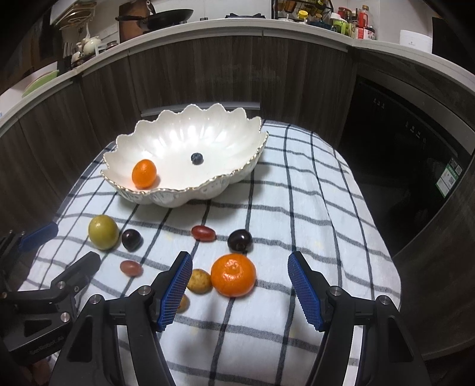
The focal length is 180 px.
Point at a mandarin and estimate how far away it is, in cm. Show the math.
Pixel: (233, 272)
Edge pixels: (210, 275), (256, 275)
Size in the image = 256 - 210 = 46 px
True size ≈ 4.3 cm
Depth = focal length · true size / size in the image = 180 · 4.3 / 46 = 16.8 cm
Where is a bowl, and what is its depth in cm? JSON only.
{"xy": [230, 141], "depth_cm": 34.4}
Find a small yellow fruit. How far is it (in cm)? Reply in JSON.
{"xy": [103, 229], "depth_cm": 18.5}
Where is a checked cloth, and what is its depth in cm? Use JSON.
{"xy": [300, 200], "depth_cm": 25.6}
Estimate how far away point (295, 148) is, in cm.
35.0
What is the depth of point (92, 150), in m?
0.804
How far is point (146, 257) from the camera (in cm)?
20.1
